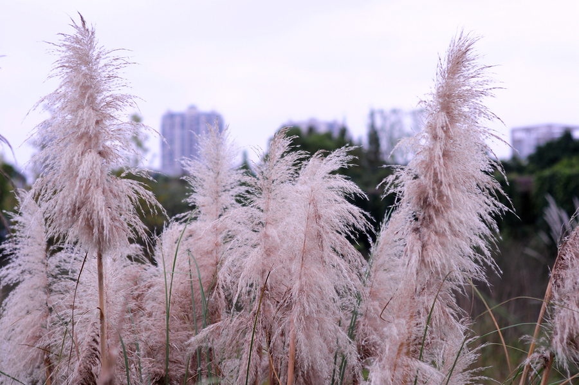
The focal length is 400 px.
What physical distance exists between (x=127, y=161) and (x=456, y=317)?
1645 millimetres

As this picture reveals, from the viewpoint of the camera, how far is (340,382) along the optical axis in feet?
6.24

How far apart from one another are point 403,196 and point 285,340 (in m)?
0.83

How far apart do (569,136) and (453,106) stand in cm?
2046

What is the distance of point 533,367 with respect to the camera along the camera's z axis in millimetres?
1678

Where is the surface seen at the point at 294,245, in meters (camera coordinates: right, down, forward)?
(0.02, 0.23, 1.73)

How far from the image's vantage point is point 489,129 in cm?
167

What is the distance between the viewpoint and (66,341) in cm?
213

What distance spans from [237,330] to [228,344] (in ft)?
0.25

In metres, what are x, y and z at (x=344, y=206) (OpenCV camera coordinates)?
(0.24, 0.06, 1.72)

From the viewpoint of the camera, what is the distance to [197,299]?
7.35 feet

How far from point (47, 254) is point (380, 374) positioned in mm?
1908

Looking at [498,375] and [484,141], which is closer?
[484,141]

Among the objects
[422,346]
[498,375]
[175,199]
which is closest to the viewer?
[422,346]

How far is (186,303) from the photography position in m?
2.27

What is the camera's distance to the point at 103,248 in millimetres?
1671

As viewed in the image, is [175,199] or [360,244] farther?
[175,199]

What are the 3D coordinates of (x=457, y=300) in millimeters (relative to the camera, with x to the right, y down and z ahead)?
(2567, 1654, 6105)

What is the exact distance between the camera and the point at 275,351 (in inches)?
72.1

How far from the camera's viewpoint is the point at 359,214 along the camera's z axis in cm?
174

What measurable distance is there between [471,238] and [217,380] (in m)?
1.35

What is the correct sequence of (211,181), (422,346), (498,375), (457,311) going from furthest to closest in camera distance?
(498,375), (211,181), (457,311), (422,346)
